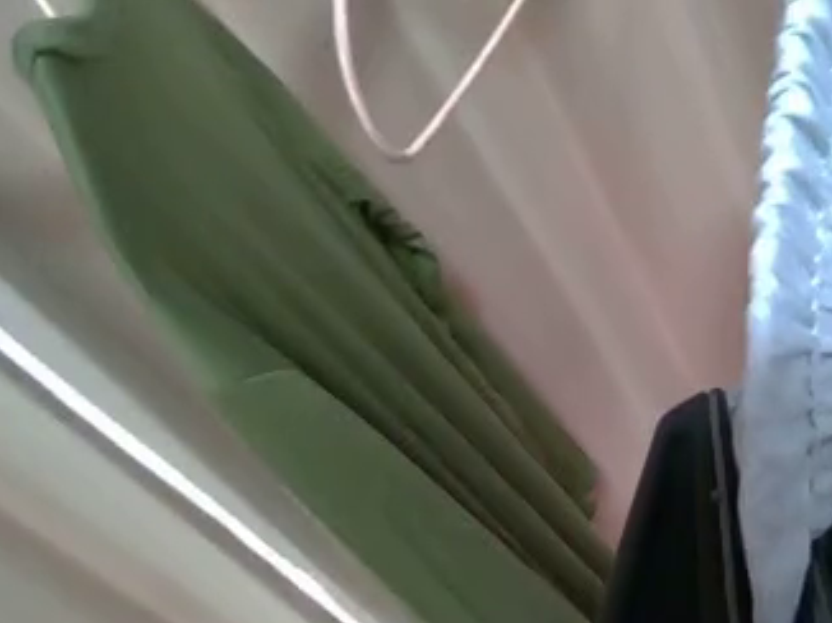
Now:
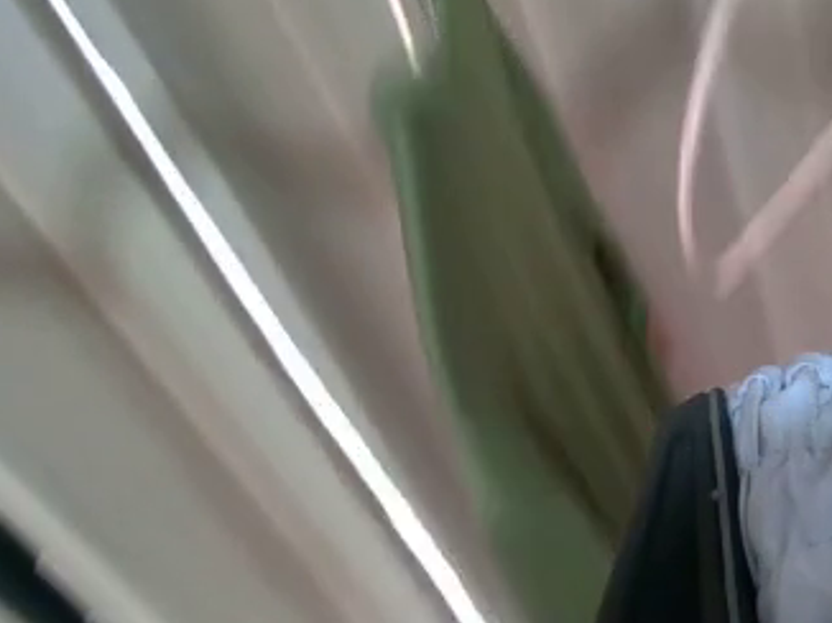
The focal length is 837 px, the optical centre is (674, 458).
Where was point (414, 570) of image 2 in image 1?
[275, 583]
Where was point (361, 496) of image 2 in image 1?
[196, 523]
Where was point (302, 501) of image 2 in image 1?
[136, 545]
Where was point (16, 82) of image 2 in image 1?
out of view
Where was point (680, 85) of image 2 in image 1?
[388, 45]
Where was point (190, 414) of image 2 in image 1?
out of view
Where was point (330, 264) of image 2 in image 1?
[89, 295]
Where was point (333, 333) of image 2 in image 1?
[114, 364]
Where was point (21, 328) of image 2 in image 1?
out of view
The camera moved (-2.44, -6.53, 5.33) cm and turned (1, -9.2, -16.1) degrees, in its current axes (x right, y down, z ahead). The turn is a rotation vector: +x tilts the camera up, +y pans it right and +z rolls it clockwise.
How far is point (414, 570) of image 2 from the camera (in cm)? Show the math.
Match in image 1: (275, 583)
Lens distortion: small
Without the rotation = (275, 583) rotated by (-1, 9.2, 16.1) degrees = (408, 499)
Disparity in y = 499 − 570 = -71 px
Pixels from centre = 499 − 458 = 41 px
Depth = (focal length × move down − pixels from centre × move ahead) ÷ disparity = (837 × (-6.53) − 41 × 5.33) ÷ (-71) = (-5465.61 − 218.53) ÷ (-71) = -5684.14 ÷ (-71) = 80.1 cm
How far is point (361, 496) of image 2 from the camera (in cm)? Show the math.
Match in image 1: (196, 523)
Lens distortion: small
Without the rotation = (196, 523) rotated by (-1, 9.2, 16.1) degrees = (358, 425)
Disparity in y = 425 − 496 = -71 px
Pixels from centre = 425 − 458 = -33 px
Depth = (focal length × move down − pixels from centre × move ahead) ÷ disparity = (837 × (-6.53) − (-33) × 5.33) ÷ (-71) = (-5465.61 − (-175.89)) ÷ (-71) = -5289.72 ÷ (-71) = 74.5 cm
